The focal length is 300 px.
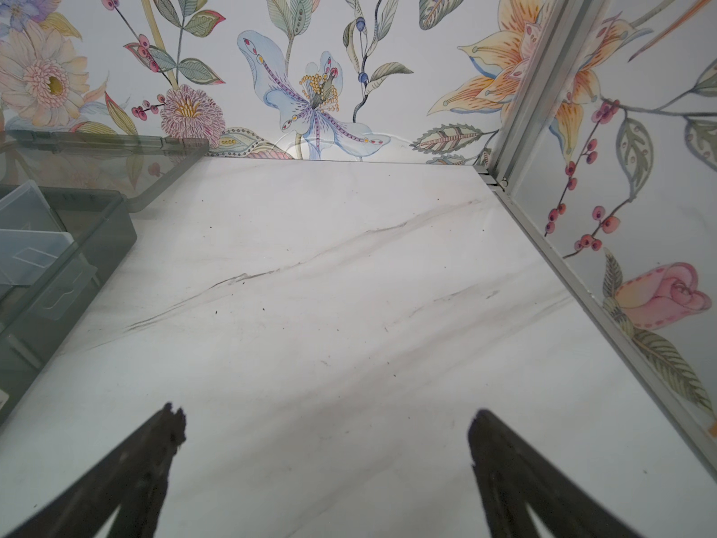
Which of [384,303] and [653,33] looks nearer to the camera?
[384,303]

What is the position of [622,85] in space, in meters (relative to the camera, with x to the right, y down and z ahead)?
(0.259, -0.171, 0.327)

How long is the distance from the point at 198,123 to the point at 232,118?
0.050 meters

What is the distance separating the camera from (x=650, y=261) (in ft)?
1.009

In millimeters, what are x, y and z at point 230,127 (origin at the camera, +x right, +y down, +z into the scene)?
(-191, -197, 419)

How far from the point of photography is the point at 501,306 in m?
0.268

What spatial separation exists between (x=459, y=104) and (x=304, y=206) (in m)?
0.276

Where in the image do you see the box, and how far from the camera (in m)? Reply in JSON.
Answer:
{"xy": [55, 298], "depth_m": 0.168}

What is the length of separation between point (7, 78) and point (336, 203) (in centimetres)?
47.3

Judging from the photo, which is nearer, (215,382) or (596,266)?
(215,382)

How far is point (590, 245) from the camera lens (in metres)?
0.365

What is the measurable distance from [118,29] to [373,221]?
1.280 ft

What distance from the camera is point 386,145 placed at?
1.530 ft

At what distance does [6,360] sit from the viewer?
144 mm

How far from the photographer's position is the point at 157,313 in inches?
8.47

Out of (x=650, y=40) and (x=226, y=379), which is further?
(x=650, y=40)

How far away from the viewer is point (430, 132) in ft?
1.516

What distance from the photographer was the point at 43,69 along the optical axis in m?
0.337
